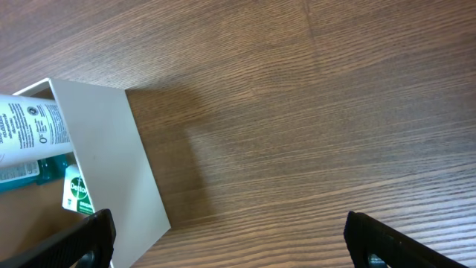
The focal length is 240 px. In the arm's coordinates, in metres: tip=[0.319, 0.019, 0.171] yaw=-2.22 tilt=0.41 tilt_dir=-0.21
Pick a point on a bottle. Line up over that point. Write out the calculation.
Bottle: at (40, 171)
Spot straight below the gripper: (265, 154)
Gap right in the image ≈ -0.270 m
Gap up in the image ≈ -0.026 m
Image right, in the arm's axes = (cos(yaw), sin(yaw)) = (cos(-2.22), sin(-2.22)) = (-0.605, -0.797)
Image up, in the arm's axes = (-sin(yaw), cos(yaw)) = (0.797, -0.605)
Move = gap right · image right + gap up · image up = -0.270 · (-0.605, -0.797) + (-0.026) · (0.797, -0.605) = (0.143, 0.231) m
New position = tip + move = (0.319, 0.019) + (0.143, 0.231) = (0.462, 0.250) m
Length of the move = √(0.143² + 0.231²) = 0.272 m
Lined up to begin with (within 0.02 m)? 0.272 ≥ 0.02, so no
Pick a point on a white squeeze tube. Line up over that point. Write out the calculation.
White squeeze tube: at (33, 133)
Spot straight below the gripper: (265, 154)
Gap right in the image ≈ -0.182 m
Gap up in the image ≈ 0.026 m
Image right, in the arm's axes = (cos(yaw), sin(yaw)) = (cos(-2.22), sin(-2.22)) = (-0.605, -0.797)
Image up, in the arm's axes = (-sin(yaw), cos(yaw)) = (0.797, -0.605)
Move = gap right · image right + gap up · image up = -0.182 · (-0.605, -0.797) + 0.026 · (0.797, -0.605) = (0.131, 0.129) m
New position = tip + move = (0.319, 0.019) + (0.131, 0.129) = (0.450, 0.148) m
Length of the move = √(0.131² + 0.129²) = 0.184 m
Lined up to begin with (within 0.02 m)? 0.184 ≥ 0.02, so no
